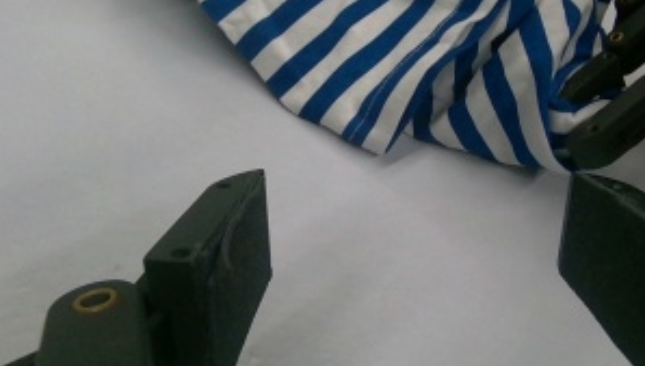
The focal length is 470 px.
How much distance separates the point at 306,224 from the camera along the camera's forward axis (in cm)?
16.9

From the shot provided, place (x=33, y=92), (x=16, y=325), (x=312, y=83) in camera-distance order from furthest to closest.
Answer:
(x=312, y=83) → (x=33, y=92) → (x=16, y=325)

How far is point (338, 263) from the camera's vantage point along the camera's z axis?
163 mm

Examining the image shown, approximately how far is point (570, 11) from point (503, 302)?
0.120 metres

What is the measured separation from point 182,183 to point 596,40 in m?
0.183

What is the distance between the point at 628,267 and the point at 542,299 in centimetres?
11.4

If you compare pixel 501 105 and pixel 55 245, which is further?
pixel 501 105

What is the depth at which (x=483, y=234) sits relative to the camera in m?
0.187

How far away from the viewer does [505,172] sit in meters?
0.213

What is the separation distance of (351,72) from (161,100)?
0.076m

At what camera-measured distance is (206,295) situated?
7.3cm

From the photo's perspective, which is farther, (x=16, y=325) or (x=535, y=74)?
(x=535, y=74)

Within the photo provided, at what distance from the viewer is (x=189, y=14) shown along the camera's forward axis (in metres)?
0.218

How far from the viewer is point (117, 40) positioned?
0.198 m

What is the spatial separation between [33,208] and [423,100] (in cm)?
14.4

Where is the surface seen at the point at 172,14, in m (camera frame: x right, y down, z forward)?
(-0.065, -0.074, 0.215)

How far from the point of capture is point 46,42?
0.188m

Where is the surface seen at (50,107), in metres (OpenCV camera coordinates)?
(-0.093, -0.026, 0.172)

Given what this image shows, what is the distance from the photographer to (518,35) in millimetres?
185

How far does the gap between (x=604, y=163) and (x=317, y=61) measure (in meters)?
0.125

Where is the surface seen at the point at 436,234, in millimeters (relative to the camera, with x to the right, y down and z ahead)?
(45, 20, 181)

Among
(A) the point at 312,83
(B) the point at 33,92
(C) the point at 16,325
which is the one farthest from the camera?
(A) the point at 312,83

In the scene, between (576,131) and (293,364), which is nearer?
(293,364)
